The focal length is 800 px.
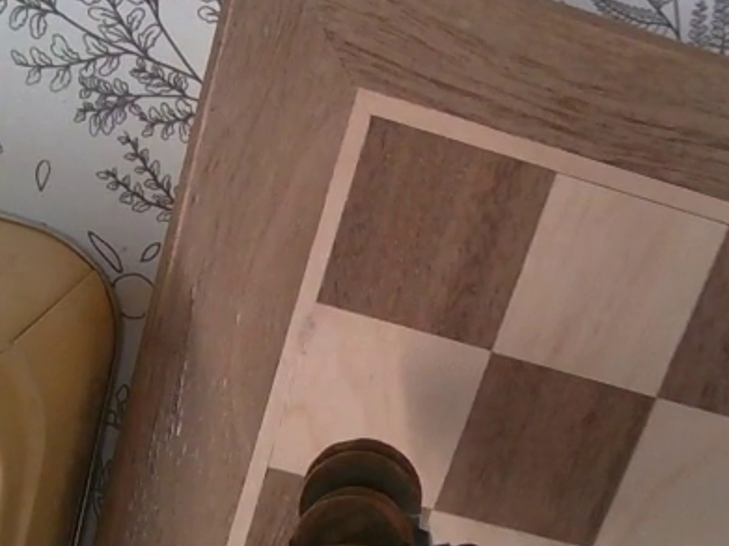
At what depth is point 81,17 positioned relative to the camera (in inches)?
5.55

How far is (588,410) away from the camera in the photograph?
13.5 centimetres

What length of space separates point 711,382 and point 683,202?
32 millimetres

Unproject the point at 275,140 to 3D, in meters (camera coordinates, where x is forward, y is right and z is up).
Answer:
(0.123, -0.014, 0.020)

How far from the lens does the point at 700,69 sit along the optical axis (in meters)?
0.122

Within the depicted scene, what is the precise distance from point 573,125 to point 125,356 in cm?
9.2

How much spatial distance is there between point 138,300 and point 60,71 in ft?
0.144

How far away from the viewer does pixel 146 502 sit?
138 millimetres

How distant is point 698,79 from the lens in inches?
4.82

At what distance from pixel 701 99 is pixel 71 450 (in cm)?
11.6

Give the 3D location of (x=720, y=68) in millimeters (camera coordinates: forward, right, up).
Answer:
(122, 54, 31)

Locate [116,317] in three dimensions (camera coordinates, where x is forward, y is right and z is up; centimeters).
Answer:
(15.3, -4.8, -0.9)

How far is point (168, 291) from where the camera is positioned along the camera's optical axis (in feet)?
0.421

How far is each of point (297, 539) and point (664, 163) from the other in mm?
80

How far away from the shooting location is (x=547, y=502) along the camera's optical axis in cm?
13.9

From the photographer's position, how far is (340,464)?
0.109 meters

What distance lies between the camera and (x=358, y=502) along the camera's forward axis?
0.324ft

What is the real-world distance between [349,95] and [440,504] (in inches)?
2.79
